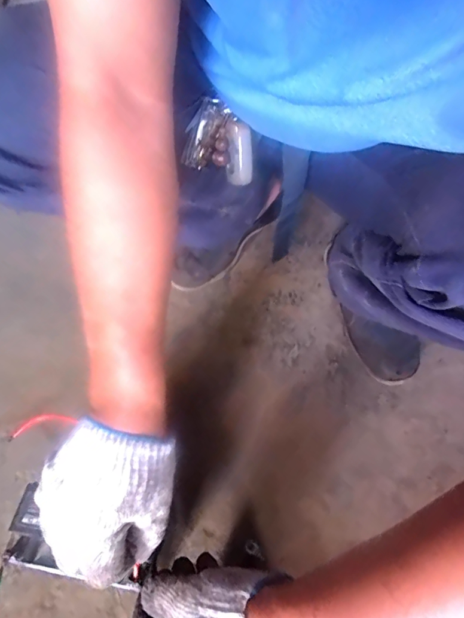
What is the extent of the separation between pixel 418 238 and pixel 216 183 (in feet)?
1.140

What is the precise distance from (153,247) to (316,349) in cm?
34.0

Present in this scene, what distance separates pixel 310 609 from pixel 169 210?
290mm

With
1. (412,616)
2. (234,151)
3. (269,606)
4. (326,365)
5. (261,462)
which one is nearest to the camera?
(412,616)

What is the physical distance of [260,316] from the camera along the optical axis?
59.4 centimetres

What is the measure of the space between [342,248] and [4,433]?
0.511m

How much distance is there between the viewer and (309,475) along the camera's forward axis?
18.49 inches

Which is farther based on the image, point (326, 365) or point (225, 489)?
point (326, 365)

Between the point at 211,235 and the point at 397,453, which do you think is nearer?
the point at 397,453

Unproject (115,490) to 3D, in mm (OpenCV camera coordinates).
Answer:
(-82, 127, 265)

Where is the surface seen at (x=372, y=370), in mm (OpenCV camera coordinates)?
(192, 84, 518)

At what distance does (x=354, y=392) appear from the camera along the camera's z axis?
525mm

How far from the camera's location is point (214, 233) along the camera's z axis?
556mm

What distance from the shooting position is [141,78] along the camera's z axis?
0.849ft

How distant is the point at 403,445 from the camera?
1.588ft

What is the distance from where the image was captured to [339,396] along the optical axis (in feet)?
1.713

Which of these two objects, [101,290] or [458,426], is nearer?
[101,290]

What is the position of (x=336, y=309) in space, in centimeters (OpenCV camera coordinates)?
(16.6, 0.1, 59.8)

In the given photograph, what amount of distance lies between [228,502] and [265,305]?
28.7 cm

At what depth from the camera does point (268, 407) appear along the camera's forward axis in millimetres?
510

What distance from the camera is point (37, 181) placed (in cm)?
35.1

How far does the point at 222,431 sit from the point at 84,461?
242mm

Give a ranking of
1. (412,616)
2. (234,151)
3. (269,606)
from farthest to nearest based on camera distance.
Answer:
(234,151) > (269,606) > (412,616)
